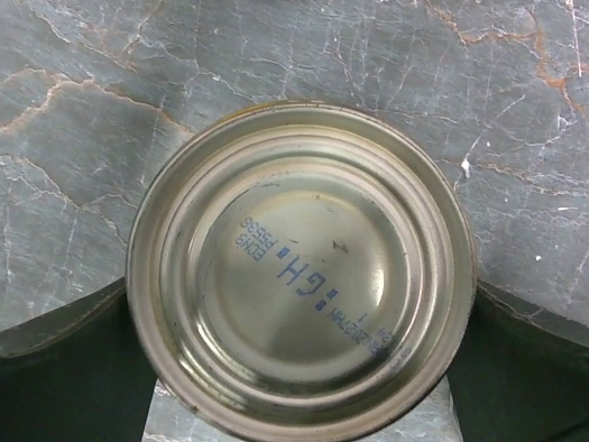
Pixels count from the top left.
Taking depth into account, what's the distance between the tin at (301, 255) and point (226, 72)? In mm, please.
134
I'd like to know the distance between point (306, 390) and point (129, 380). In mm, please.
46
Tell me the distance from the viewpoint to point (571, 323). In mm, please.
93
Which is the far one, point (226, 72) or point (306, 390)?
point (226, 72)
